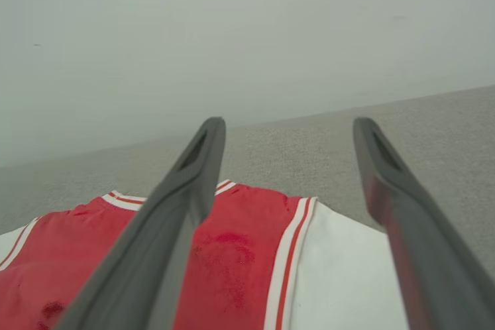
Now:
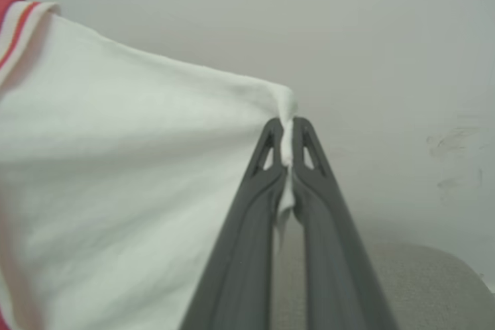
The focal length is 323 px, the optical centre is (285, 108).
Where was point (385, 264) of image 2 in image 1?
[482, 93]
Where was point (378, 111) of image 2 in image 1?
out of view
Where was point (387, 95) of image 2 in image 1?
out of view
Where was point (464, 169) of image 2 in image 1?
out of view
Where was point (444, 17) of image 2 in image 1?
out of view
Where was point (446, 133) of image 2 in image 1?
out of view
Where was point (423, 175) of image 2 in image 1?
out of view
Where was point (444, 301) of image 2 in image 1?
out of view
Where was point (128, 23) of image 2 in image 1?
out of view
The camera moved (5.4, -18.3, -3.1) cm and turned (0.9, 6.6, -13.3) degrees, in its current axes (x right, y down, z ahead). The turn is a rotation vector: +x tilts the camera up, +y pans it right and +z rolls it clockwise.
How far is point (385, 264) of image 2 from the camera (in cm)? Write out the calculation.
Same point in image 1: (482, 93)
Lens distortion: small
Without the rotation = (482, 93) rotated by (-0.9, -6.6, 13.3) degrees = (432, 138)
Shift in y = 138 - 264 = -126 px
Pixels from centre = 138 - 108 = 30 px
Depth = (focal length × move down - pixels from centre × move ahead) / shift = (323 × (-18.3) - 30 × (-3.1)) / (-126) = (-5910.9 - (-93)) / (-126) = -5817.9 / (-126) = 46.2 cm
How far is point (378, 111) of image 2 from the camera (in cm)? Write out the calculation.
Same point in image 1: out of view, so can't triangulate
Depth by eye ≈ 53.7 cm
